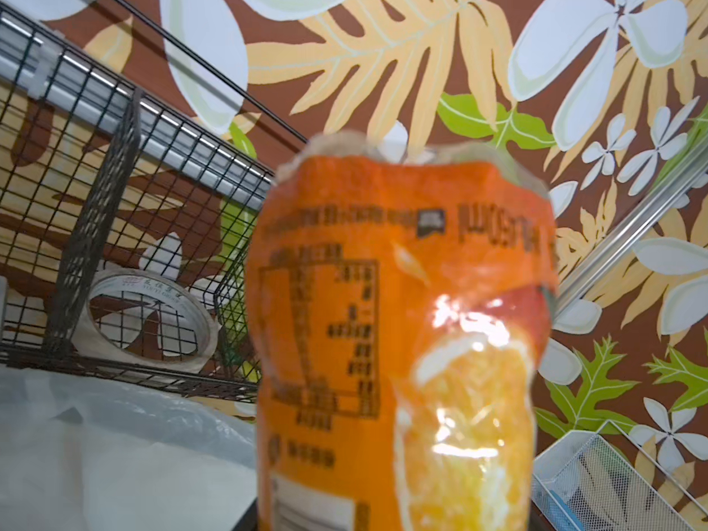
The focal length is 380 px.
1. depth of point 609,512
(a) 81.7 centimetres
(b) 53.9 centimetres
b
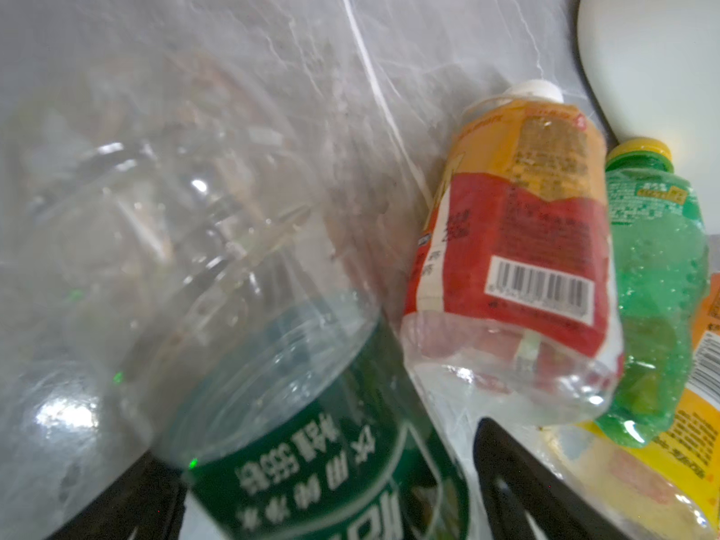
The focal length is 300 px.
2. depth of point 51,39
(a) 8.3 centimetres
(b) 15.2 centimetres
a
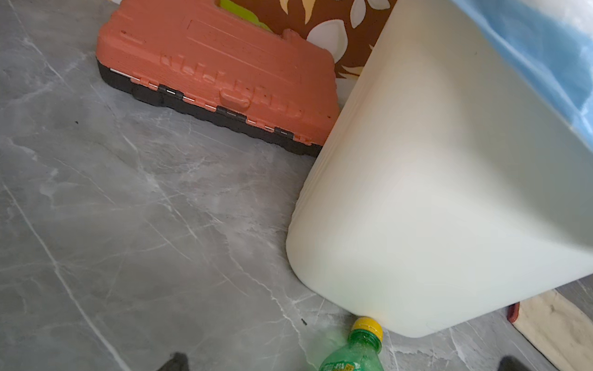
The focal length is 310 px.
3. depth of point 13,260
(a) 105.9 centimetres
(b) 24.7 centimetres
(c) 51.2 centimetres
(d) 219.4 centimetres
b
